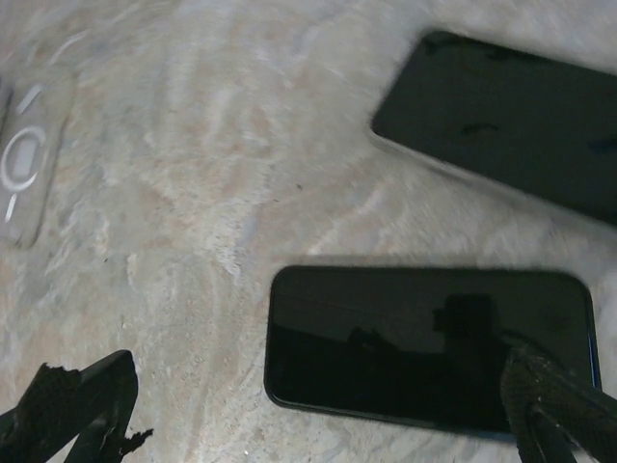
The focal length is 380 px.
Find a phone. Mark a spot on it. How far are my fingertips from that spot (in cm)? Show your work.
Where the fingertips would meet: at (320, 370), depth: about 9.5 cm
Phone: at (403, 346), depth: about 17.8 cm
Ahead = object depth - fingertip depth = 17.8 - 9.5 = 8.3 cm
Right of the fingertips: about 4.1 cm
Down from the fingertips: about 2.0 cm
Total distance = sqrt(ahead^2 + right^2 + down^2) = sqrt(8.3^2 + 4.1^2 + 2.0^2) = 9.5 cm
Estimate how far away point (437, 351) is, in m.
0.17
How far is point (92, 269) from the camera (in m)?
0.27
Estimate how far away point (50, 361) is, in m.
0.26
